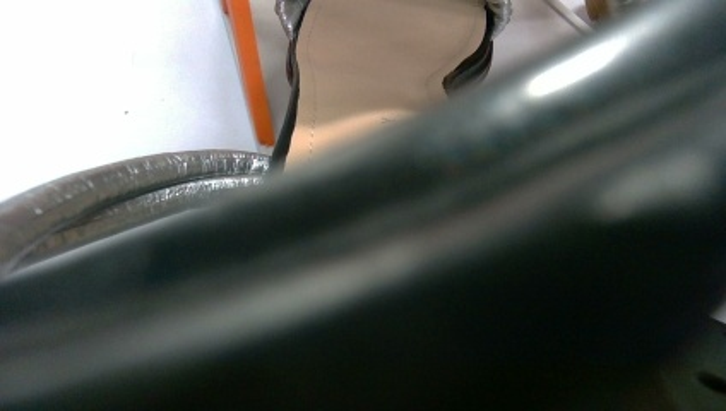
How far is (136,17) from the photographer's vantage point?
22.1 centimetres

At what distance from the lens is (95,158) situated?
0.16 m

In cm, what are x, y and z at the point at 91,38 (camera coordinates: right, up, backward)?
(-15.1, 9.3, -20.5)

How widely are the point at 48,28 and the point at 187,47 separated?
0.08m

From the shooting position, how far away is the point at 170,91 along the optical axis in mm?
189

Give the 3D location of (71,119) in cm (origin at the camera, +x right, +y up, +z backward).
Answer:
(-13.6, 4.1, -17.2)

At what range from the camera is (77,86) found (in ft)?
0.60

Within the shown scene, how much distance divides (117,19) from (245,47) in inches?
5.13

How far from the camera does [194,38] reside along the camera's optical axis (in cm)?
21.6

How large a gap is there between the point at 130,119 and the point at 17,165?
1.85 inches

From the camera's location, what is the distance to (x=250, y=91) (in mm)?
152

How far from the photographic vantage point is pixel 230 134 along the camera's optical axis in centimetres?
17.7

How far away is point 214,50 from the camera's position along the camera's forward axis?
0.694 feet

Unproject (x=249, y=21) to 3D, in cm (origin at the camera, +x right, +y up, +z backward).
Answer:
(-4.4, 7.2, -14.4)

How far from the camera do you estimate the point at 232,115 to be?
0.18 m

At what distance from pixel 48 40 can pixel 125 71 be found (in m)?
0.05
